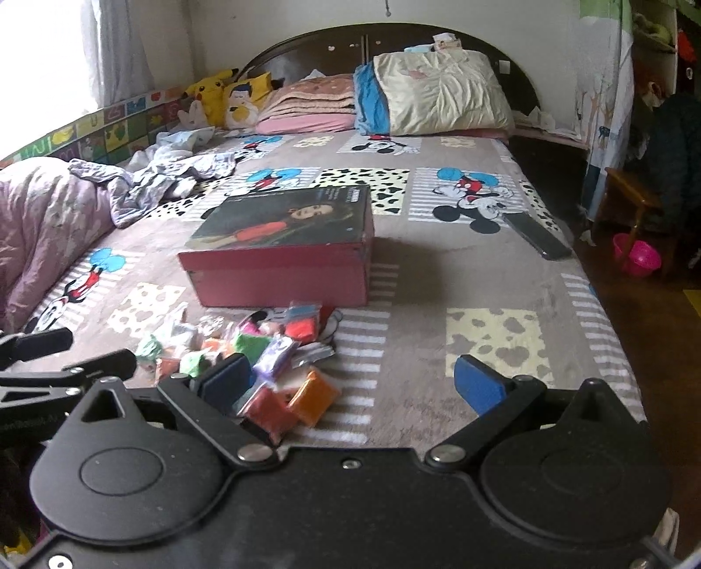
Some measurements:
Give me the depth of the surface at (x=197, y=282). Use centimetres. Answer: Depth: 47.4 cm.
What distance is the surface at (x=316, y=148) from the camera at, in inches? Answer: It's 46.0 in away.
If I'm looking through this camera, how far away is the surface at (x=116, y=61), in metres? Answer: The surface at (x=116, y=61) sits about 1.041 m away.
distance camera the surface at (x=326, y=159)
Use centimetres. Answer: Approximately 104.3 cm.
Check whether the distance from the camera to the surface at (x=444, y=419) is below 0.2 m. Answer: Nope.
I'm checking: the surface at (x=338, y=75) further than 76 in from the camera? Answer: Nope.
